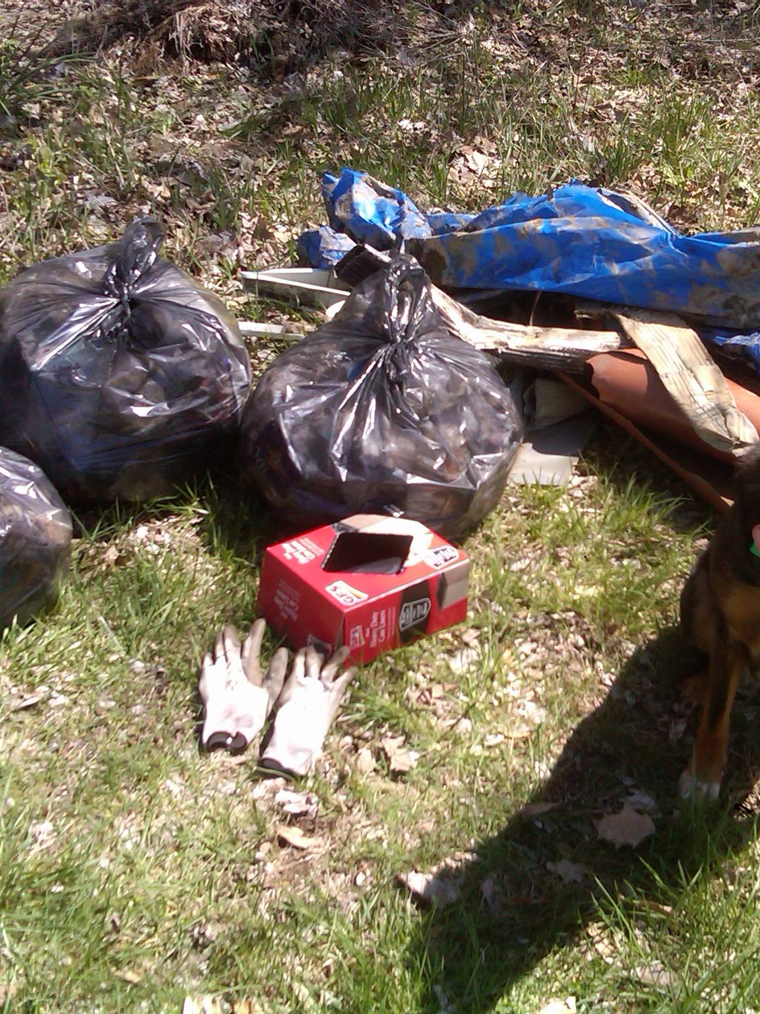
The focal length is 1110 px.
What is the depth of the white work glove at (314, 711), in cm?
291.4
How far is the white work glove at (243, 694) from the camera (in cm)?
296.3
